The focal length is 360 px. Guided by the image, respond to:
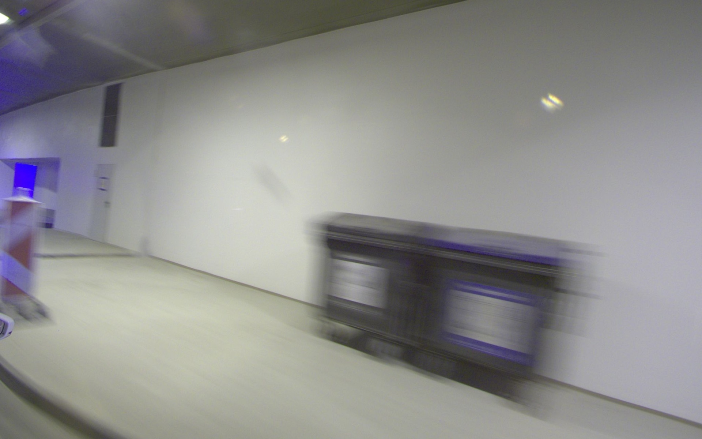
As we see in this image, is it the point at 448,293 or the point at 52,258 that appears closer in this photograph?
the point at 448,293

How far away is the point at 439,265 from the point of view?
350 cm

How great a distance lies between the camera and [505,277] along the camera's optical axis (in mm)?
3173

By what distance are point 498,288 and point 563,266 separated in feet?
1.77

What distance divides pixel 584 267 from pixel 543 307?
3.82 ft

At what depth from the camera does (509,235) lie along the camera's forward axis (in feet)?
11.6

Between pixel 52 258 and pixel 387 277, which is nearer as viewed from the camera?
pixel 387 277

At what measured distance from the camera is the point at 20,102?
535 inches

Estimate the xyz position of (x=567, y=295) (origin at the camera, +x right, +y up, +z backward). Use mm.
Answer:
(1851, -550, -3100)

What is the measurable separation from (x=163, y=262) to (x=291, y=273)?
12.2ft

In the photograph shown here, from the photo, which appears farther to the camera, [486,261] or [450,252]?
[450,252]

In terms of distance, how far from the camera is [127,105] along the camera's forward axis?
9320 millimetres

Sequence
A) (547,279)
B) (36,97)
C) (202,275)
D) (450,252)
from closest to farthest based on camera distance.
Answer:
1. (547,279)
2. (450,252)
3. (202,275)
4. (36,97)

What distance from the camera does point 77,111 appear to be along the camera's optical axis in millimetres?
11159

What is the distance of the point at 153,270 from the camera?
694 centimetres

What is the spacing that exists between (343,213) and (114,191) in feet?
26.2

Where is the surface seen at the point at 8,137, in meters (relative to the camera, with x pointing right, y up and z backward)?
(-15.23, 3.94, -15.99)

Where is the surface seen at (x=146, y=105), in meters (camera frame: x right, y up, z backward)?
(-5.05, 2.92, -8.81)

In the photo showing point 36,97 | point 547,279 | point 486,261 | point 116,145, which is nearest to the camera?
point 547,279

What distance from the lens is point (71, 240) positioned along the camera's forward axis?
973cm

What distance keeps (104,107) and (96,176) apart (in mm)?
1870

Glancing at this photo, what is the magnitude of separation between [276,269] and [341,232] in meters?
2.59

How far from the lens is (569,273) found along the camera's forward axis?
9.56 feet
